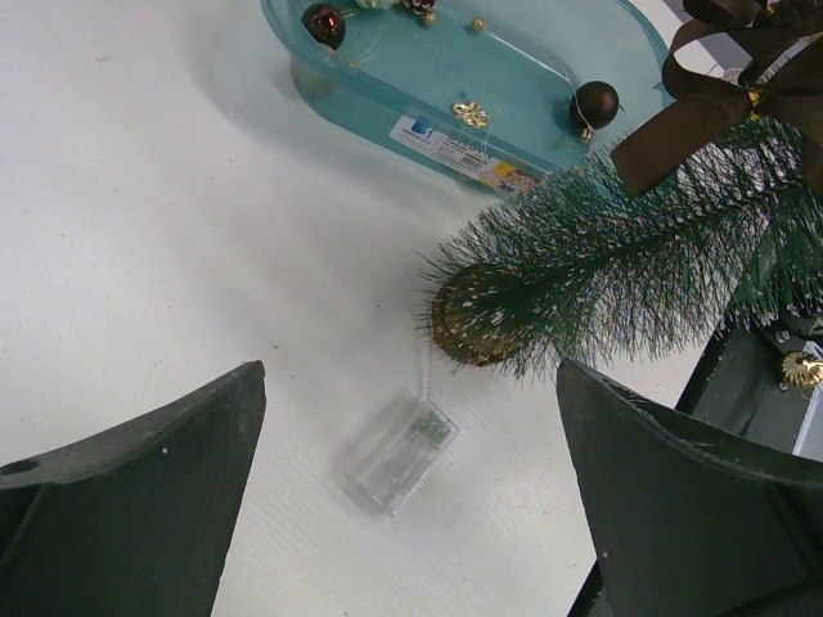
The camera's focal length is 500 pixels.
Question: Left/right offset of the brown faceted ball ornament @ column 596, row 102 with respect to the end effector, in inches?
Answer: 7.1 inches right

Question: aligned with the bow within 2 inches? Reply YES or NO.
Answer: NO

Question: Along the gripper's axis, how far is the brown faceted ball ornament @ column 596, row 102 ahead of the jaws, in inches?
Answer: 15.4 inches

